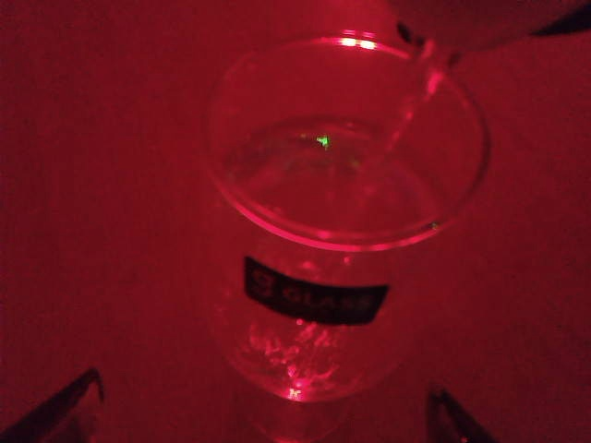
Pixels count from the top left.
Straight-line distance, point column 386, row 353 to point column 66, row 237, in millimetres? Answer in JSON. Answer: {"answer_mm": 254}
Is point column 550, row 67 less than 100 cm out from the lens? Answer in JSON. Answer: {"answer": true}
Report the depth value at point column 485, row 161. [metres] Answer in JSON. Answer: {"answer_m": 0.375}
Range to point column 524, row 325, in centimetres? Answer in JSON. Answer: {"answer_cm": 29.5}
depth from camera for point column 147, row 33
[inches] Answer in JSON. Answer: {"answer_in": 18.1}
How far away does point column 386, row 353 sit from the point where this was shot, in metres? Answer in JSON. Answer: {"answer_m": 0.282}
